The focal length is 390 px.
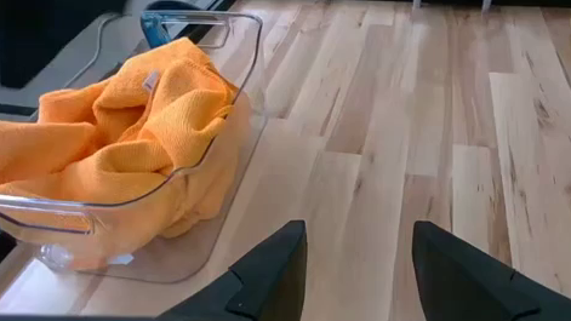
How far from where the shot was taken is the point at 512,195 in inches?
12.82

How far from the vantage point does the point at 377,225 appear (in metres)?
0.322

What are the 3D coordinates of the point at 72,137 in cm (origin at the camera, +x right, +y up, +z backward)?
(-16.5, 1.8, -32.6)

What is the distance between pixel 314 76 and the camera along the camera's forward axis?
0.501 m

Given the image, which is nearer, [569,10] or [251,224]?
[251,224]

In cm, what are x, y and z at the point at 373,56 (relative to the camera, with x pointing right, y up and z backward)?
(12.0, 14.0, -52.3)

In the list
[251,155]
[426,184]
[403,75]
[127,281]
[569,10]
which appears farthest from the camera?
[569,10]

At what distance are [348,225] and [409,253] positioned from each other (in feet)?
0.181

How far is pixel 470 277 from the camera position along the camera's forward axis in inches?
2.69

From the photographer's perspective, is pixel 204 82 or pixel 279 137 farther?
pixel 279 137

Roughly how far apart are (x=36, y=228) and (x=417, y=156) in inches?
12.42

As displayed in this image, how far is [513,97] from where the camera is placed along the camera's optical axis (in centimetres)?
42.4

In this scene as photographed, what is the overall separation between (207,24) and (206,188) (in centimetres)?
37.6

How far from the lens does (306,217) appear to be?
339 mm

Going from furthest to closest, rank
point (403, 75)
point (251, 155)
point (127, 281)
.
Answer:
point (403, 75) → point (251, 155) → point (127, 281)

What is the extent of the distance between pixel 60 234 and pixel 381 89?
13.84 inches

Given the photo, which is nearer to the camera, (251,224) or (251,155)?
(251,224)

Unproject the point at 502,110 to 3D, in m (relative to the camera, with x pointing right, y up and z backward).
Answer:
(0.239, 0.055, -0.409)

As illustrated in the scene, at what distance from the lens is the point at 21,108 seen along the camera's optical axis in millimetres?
2267

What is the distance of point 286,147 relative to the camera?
0.409 meters

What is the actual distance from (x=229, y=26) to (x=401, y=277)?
0.486 m

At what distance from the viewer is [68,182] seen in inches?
11.76

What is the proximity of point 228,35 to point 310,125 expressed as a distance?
0.260 meters
